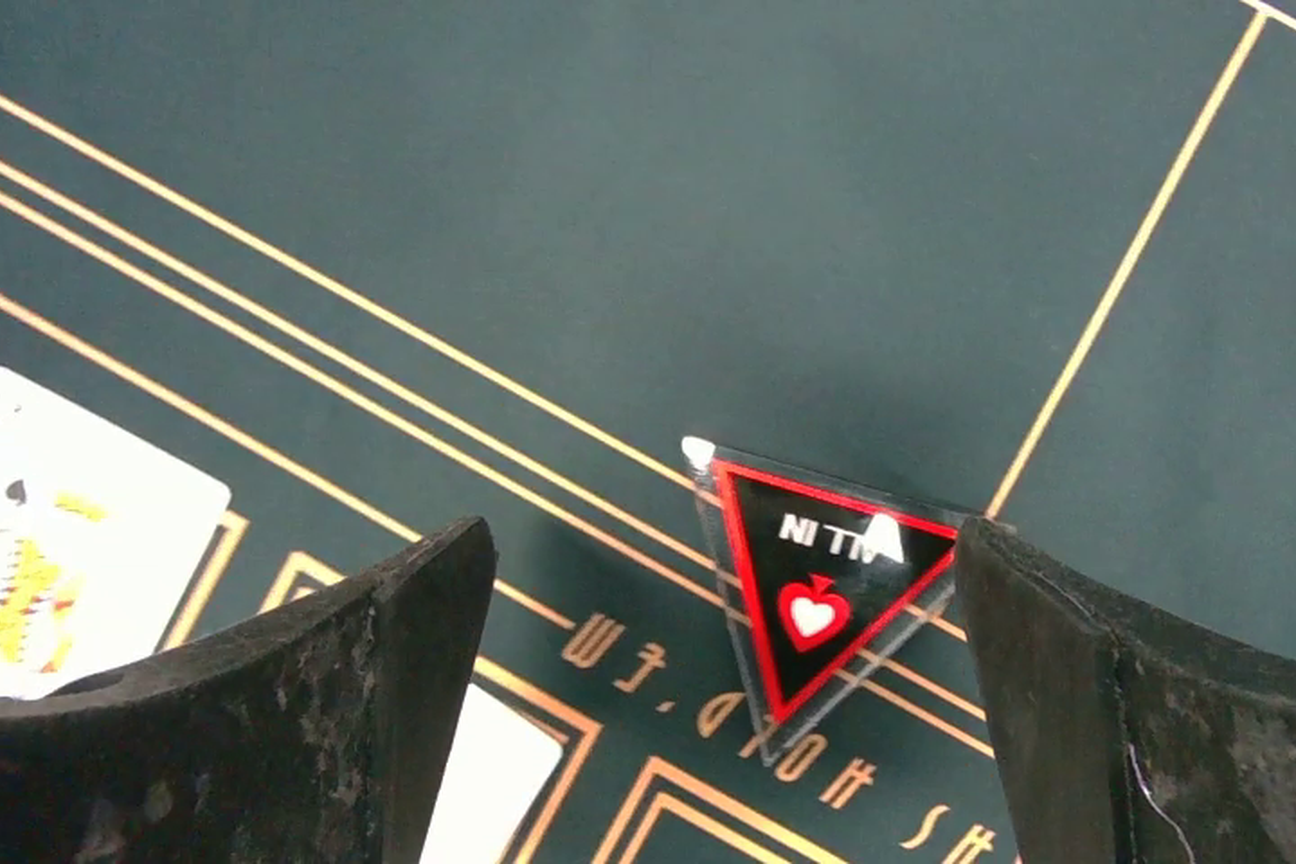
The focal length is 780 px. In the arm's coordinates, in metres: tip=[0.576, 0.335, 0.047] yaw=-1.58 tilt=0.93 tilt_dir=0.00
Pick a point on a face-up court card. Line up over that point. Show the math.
Face-up court card: pixel (105, 512)
Going straight down, the gripper lands at: (730, 531)
Gap right in the image ~ -0.141 m
Gap up in the image ~ 0.004 m
Image right, in the arm's axes = (cos(yaw), sin(yaw)) = (cos(-1.58), sin(-1.58)) = (-0.009, -1.000)
Image up, in the arm's axes = (-sin(yaw), cos(yaw)) = (1.000, -0.009)
Move = gap right * image right + gap up * image up = -0.141 * (-0.009, -1.000) + 0.004 * (1.000, -0.009) = (0.005, 0.141) m
New position = tip + move = (0.576, 0.335) + (0.005, 0.141) = (0.581, 0.476) m
Distance to move = sqrt(0.005**2 + 0.141**2) = 0.141 m
Lined up already (within 0.02 m)? 0.141 >= 0.02, so no
